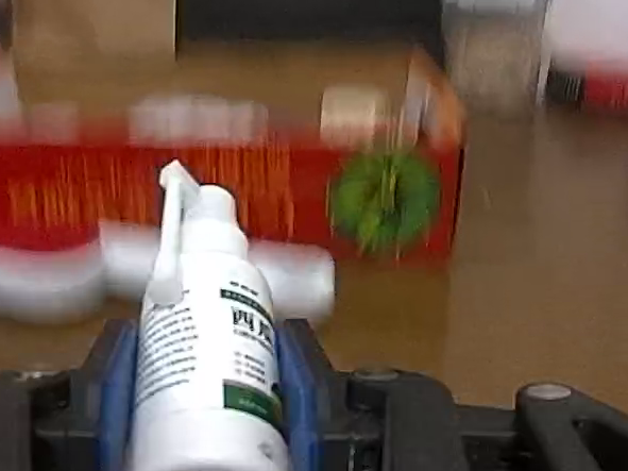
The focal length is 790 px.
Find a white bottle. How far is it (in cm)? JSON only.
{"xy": [207, 451], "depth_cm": 10.4}
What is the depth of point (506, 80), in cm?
73.1
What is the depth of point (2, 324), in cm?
35.1
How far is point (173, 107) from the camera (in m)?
0.625
